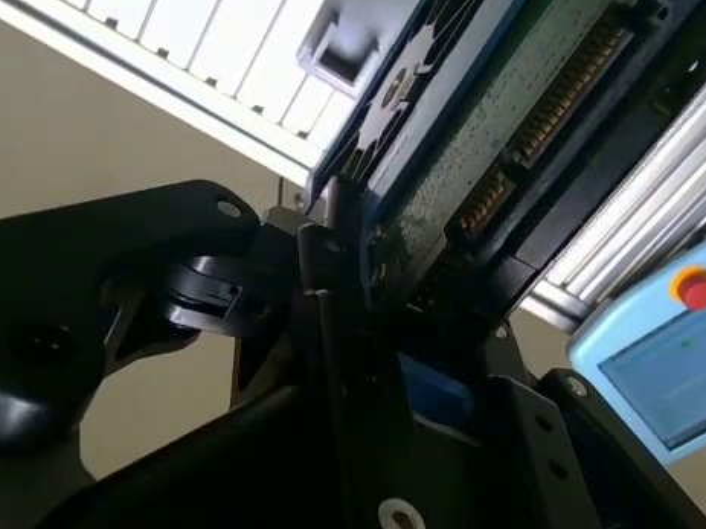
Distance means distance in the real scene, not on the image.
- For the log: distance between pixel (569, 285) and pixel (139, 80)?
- about 41.1 centimetres
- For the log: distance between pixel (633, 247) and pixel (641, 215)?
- about 3.2 centimetres
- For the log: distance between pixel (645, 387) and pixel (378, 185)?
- about 52.7 centimetres
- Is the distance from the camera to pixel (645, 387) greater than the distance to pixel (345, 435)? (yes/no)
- yes
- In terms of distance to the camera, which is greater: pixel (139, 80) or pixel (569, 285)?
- pixel (569, 285)
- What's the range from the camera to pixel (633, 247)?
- about 53.4 centimetres
